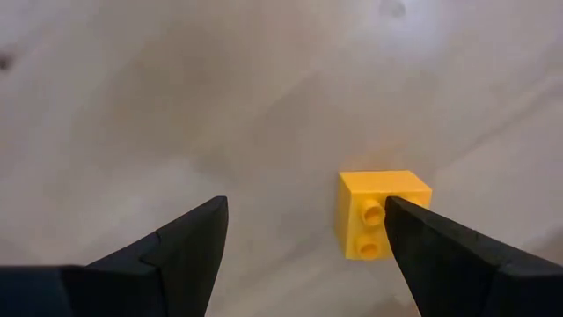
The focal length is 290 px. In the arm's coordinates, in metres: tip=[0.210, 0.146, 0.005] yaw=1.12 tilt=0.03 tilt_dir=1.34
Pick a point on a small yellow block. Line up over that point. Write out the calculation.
Small yellow block: pixel (378, 214)
Where the gripper would land: (304, 189)
Error right in the image ≈ 0.026 m
Error up in the image ≈ -0.002 m
Image right, in the arm's axes = (cos(yaw), sin(yaw)) = (cos(1.12), sin(1.12)) = (0.436, 0.900)
Image up, in the arm's axes = (-sin(yaw), cos(yaw)) = (-0.900, 0.436)
Move = error right × image right + error up × image up = 0.026 × (0.436, 0.900) + (-0.002) × (-0.900, 0.436) = (0.013, 0.023) m
New position = tip + move = (0.210, 0.146) + (0.013, 0.023) = (0.223, 0.169) m
Length of the move = √(0.013² + 0.023²) = 0.026 m
Lined up before moving (within 0.02 m)? 0.026 ≥ 0.02, so no
